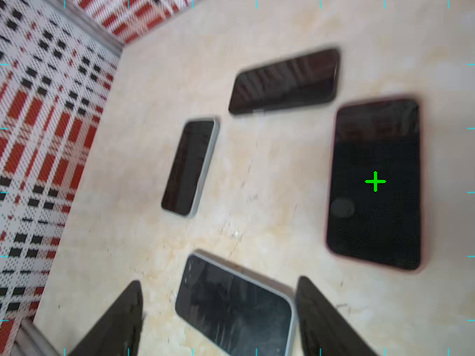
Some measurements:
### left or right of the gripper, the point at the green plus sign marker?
right

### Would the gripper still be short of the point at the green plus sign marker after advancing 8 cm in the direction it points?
Yes.

